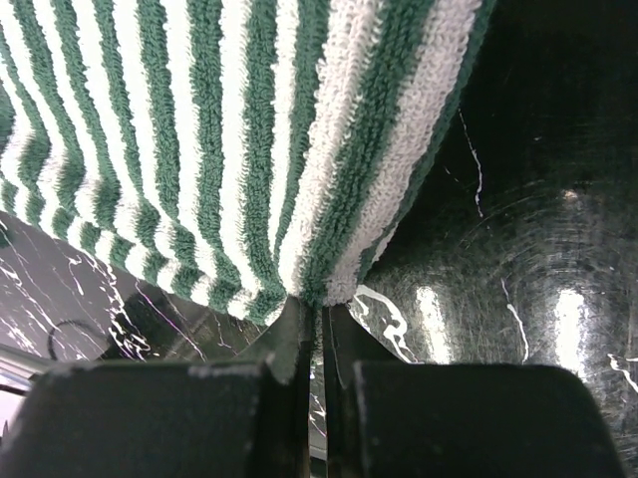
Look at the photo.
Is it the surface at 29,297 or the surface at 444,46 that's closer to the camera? The surface at 444,46
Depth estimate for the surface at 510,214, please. 10.4 cm
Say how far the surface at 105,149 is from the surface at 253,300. 8.4 cm
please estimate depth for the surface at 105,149 15.2 cm
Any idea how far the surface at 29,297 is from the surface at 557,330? 39.9 cm
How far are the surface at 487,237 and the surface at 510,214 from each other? 1.0 cm
